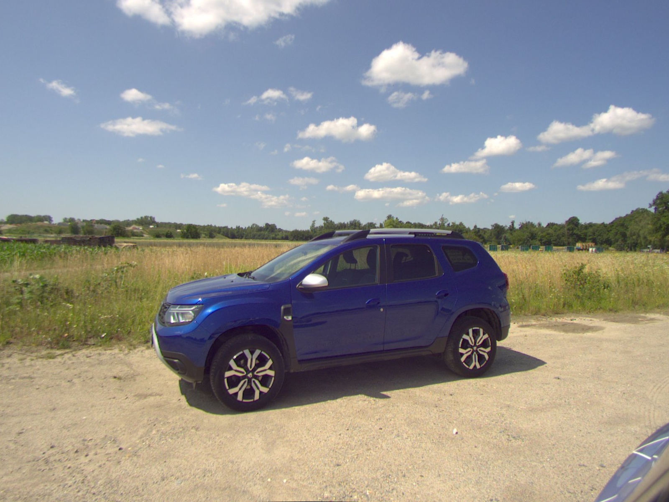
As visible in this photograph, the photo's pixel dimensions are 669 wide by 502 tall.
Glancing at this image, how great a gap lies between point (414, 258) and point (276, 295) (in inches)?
114

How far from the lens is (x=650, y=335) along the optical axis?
7590 millimetres

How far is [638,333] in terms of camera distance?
779 centimetres

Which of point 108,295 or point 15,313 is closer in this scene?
point 15,313

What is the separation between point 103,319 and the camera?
644 centimetres

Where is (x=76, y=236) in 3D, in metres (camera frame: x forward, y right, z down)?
(50.72, -32.63, -1.79)

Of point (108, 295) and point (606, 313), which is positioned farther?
point (606, 313)

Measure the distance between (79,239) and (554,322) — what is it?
183 ft

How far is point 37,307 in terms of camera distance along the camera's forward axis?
670 cm

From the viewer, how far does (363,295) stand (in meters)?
4.31

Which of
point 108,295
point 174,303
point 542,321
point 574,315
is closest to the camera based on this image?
point 174,303

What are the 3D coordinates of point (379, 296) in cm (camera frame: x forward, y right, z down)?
(435, 46, 46)

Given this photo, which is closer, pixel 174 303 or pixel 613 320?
pixel 174 303

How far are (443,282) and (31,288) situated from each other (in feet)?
22.6

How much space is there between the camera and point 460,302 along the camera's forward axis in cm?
478

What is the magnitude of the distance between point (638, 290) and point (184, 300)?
12.5 metres

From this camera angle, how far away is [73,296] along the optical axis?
7.40 m

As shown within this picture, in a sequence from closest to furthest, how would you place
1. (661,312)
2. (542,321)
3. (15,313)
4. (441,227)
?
(441,227) → (15,313) → (542,321) → (661,312)

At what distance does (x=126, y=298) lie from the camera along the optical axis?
725 centimetres

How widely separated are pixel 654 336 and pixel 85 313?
982 cm

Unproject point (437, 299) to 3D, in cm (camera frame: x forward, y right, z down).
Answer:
(469, 114, 52)

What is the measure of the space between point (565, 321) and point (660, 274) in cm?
678

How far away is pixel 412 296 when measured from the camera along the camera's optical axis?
4.56 metres
